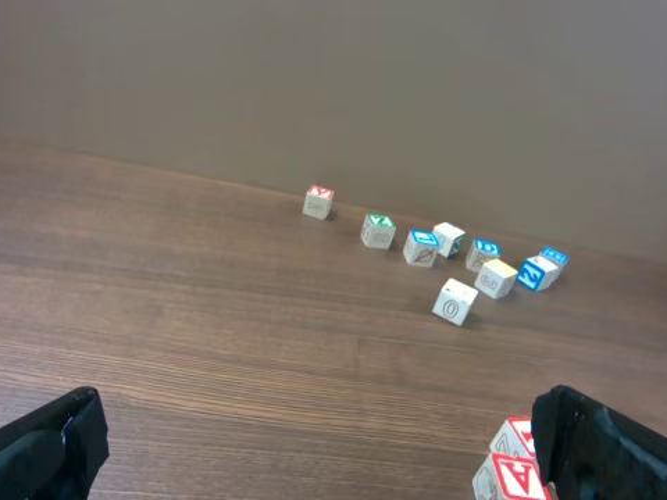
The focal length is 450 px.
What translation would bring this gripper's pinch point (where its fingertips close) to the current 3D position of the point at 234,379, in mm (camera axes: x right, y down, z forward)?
(-69, 59, 225)

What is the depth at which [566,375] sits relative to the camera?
40.8 cm

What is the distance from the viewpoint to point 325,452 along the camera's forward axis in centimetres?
28.5

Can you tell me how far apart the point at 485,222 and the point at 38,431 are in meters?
0.652

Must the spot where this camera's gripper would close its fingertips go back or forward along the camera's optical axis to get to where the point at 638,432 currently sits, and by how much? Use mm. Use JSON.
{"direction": "back", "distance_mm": 24}

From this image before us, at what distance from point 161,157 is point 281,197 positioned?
0.171 m

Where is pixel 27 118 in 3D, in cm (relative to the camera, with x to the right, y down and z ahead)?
(-39.9, -17.1, 57.7)

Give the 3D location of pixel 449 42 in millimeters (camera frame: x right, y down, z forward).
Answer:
(138, -247, 536)

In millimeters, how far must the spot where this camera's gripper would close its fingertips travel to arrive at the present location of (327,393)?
243

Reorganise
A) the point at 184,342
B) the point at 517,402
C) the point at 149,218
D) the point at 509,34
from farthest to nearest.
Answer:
1. the point at 509,34
2. the point at 149,218
3. the point at 517,402
4. the point at 184,342

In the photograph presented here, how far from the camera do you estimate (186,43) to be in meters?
0.535

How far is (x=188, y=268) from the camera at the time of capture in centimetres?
42.4

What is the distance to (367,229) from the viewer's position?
538 mm

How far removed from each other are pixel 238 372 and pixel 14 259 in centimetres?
22.8

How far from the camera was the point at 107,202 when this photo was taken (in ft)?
1.636

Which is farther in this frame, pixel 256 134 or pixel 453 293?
pixel 256 134

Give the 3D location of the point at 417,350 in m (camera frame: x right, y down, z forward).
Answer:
(0.073, 0.087, 0.392)

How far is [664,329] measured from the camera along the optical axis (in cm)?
52.0

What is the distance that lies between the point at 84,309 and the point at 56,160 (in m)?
0.308

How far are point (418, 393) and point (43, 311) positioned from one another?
0.960 feet

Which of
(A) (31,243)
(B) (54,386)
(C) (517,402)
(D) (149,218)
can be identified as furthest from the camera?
(D) (149,218)

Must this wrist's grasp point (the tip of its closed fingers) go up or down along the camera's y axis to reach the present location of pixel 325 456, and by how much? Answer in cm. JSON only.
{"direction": "down", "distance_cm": 9.6}

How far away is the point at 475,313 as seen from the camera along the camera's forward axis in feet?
1.524

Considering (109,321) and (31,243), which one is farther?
(31,243)

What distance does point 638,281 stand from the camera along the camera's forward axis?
62.4 cm

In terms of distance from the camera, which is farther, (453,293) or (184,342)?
(453,293)

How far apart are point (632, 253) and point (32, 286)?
77.6cm
